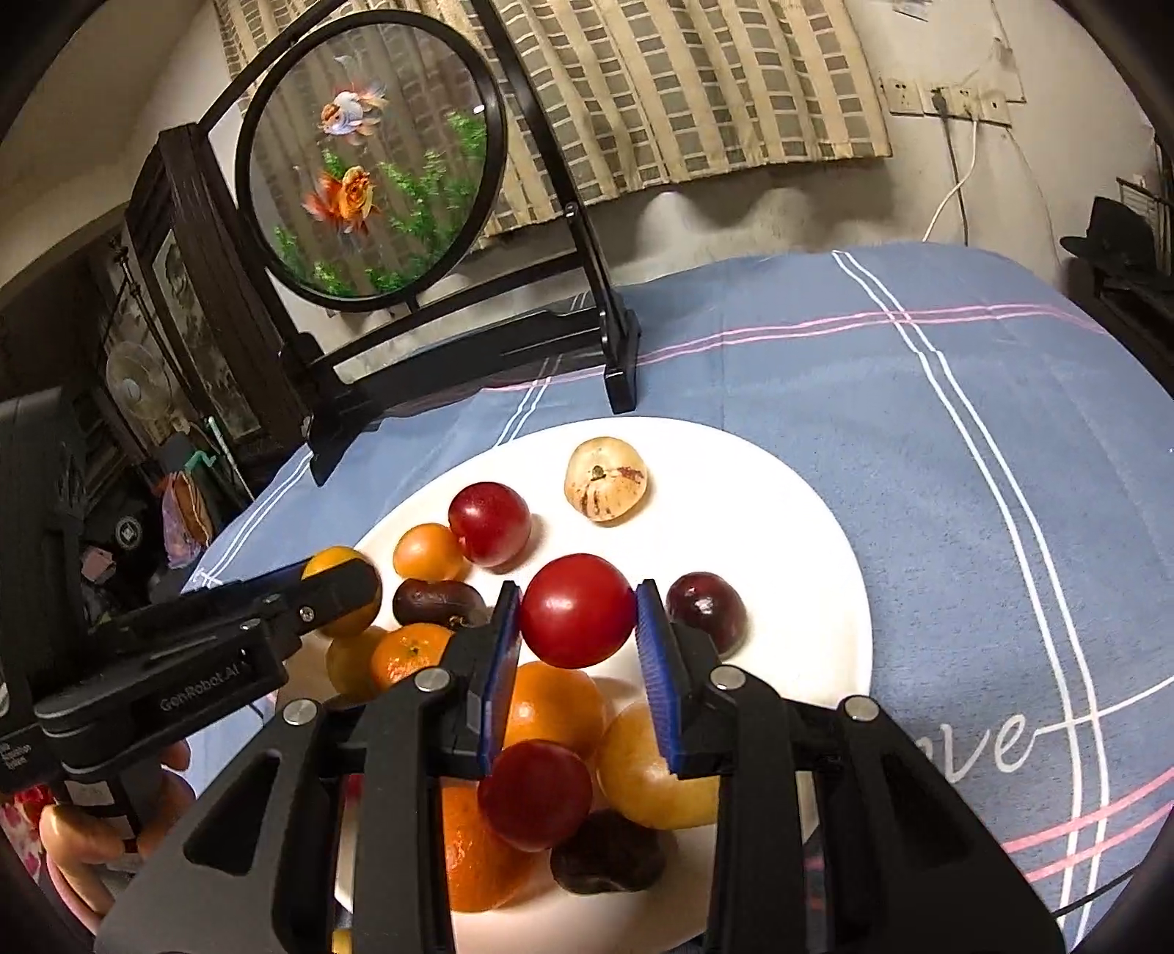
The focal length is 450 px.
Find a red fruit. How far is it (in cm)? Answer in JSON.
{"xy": [577, 614], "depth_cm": 10.7}
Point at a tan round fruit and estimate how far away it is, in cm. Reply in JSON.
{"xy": [637, 783], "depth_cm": 9.5}
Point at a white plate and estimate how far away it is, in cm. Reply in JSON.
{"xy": [723, 508], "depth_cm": 18.8}
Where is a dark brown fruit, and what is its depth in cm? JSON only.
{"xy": [613, 853], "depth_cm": 8.7}
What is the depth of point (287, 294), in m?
1.200
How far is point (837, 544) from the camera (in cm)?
13.3
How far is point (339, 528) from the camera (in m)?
0.317
